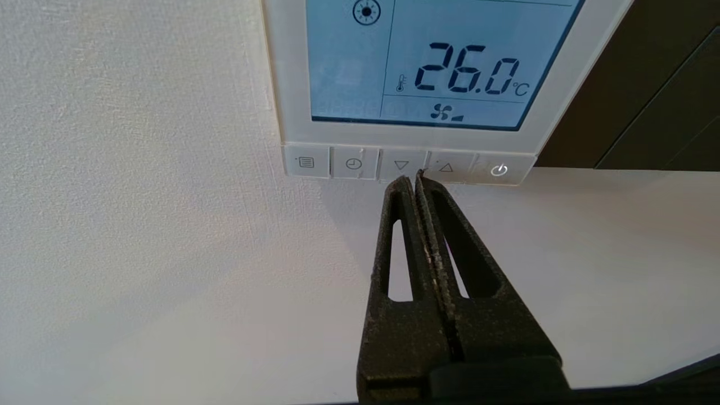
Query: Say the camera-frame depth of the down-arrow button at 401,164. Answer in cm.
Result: 11.8 cm
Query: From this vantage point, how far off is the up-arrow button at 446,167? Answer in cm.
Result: 11.9 cm
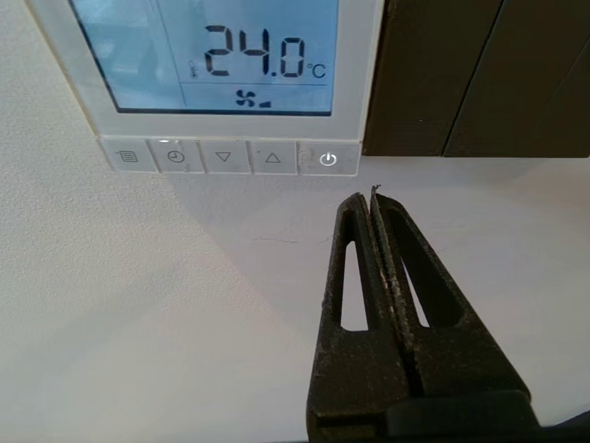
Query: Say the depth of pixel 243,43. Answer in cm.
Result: 10.2 cm
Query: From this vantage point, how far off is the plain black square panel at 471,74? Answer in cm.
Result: 11.1 cm
